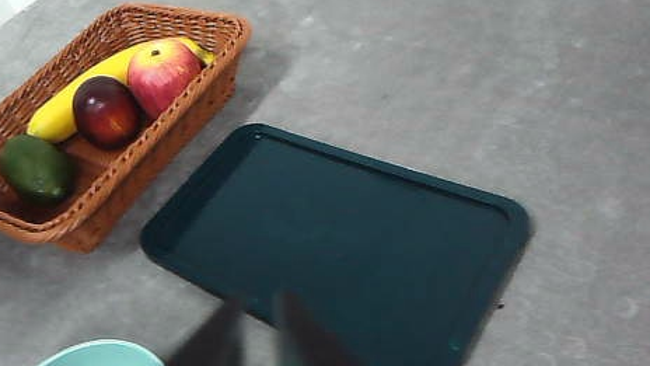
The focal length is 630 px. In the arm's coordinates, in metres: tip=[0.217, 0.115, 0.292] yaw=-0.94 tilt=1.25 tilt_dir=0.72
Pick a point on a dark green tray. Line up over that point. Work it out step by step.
Dark green tray: pixel (345, 248)
Where the gripper would land: below the image
Error right in the image ≈ -0.005 m
Error up in the image ≈ 0.241 m
Image right, in the arm's axes = (cos(yaw), sin(yaw)) = (cos(-0.94), sin(-0.94)) = (0.590, -0.808)
Image up, in the arm's axes = (-sin(yaw), cos(yaw)) = (0.808, 0.590)
Move = error right · image right + error up · image up = -0.005 · (0.590, -0.808) + 0.241 · (0.808, 0.590) = (0.192, 0.146) m
Goal = tip + move = (0.217, 0.115) + (0.192, 0.146) = (0.409, 0.261) m
Length of the move = √(0.192² + 0.146²) = 0.241 m
Lined up before the move (within 0.02 m)? 0.241 ≥ 0.02, so no
